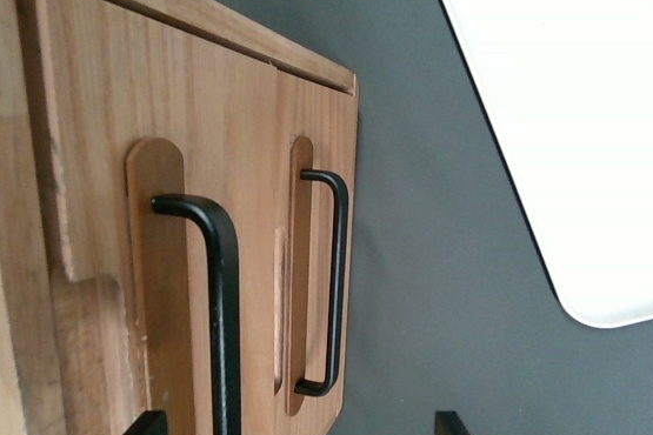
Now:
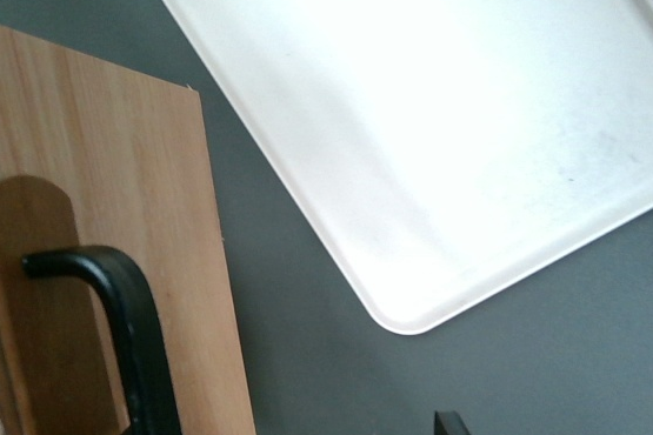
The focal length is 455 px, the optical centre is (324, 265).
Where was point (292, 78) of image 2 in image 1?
[542, 49]
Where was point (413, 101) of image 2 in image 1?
out of view
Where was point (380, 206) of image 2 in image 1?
[601, 198]
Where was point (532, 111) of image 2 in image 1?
out of view
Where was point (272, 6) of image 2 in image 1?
out of view
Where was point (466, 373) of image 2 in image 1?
[638, 373]
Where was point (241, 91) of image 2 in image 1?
[480, 52]
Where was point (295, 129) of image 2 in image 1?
[530, 104]
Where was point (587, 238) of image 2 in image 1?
out of view
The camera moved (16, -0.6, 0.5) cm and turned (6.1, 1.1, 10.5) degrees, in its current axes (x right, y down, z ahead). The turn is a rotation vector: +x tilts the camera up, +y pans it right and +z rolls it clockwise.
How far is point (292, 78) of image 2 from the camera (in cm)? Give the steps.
Match in image 1: (542, 49)
Lens distortion: small
With the camera's turn undone = (542, 49) rotated by (-6.1, -1.1, -10.5) degrees = (485, 74)
Disparity in x = 485 - 292 = 193 px
Pixels from centre = 485 - 324 = 161 px
Depth = (focal length * move right - pixels from centre * move ahead) / disparity = (455 * 16 - 161 * 0.5) / 193 = (7280 - 80.5) / 193 = 7199.5 / 193 = 37.3 cm
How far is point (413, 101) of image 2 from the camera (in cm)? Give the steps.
Match in image 1: out of view, so can't triangulate
Depth ~ 34.1 cm
